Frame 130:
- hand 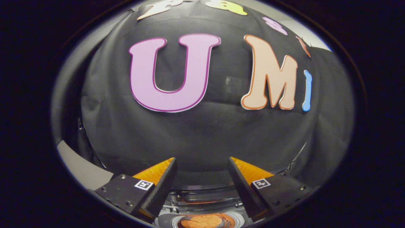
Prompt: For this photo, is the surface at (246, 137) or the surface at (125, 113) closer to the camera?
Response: The surface at (125, 113).

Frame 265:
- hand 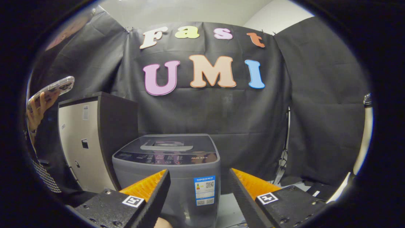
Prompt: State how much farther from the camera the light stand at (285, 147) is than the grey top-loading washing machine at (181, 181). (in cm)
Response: 55.4 centimetres.

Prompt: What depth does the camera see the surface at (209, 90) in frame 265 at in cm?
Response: 76.9 centimetres.

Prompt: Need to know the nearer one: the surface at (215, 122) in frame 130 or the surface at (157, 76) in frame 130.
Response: The surface at (157, 76) in frame 130.

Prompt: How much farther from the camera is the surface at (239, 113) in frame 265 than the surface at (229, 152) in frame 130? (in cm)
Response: 40.4 centimetres.

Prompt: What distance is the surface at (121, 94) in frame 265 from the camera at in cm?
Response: 72.5 centimetres.

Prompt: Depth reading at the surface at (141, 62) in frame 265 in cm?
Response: 74.1 centimetres.

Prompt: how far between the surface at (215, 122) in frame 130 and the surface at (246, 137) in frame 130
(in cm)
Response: 14.6 centimetres.

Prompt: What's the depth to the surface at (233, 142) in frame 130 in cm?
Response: 36.5 centimetres.

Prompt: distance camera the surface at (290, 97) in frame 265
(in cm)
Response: 78.3 centimetres.

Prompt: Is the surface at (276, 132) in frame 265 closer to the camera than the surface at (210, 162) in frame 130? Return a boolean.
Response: False

